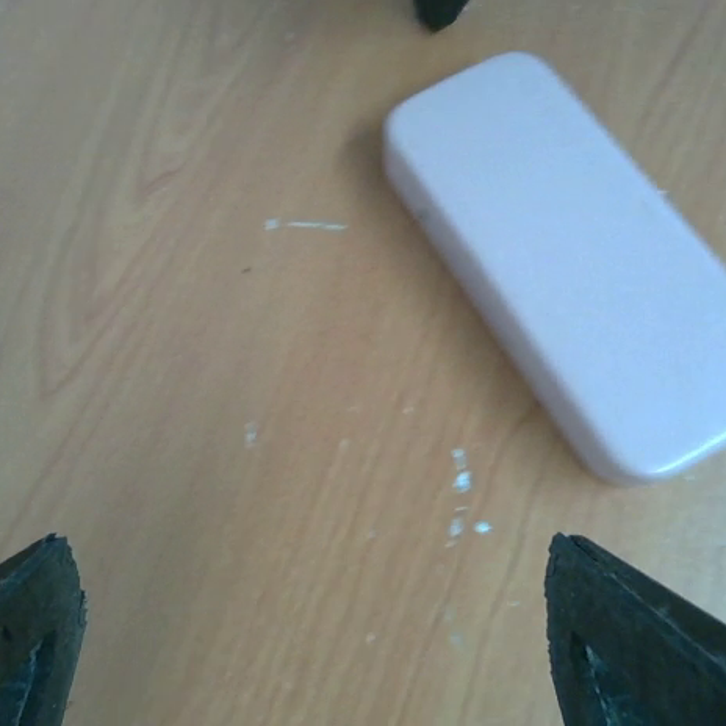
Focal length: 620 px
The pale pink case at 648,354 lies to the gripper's right.
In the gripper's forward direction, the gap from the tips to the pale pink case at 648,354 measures 10.3 cm.
